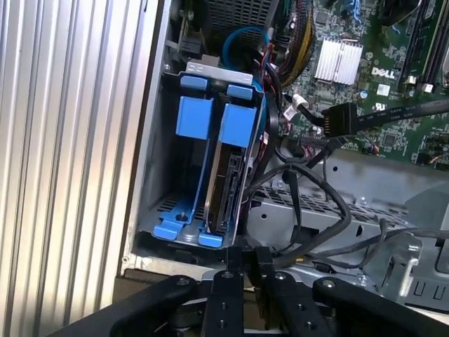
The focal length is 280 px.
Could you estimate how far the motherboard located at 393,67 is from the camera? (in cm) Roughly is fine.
31
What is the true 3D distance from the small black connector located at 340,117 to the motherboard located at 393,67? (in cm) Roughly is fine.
25
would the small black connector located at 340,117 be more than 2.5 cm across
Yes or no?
no
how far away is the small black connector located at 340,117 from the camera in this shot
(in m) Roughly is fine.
0.12
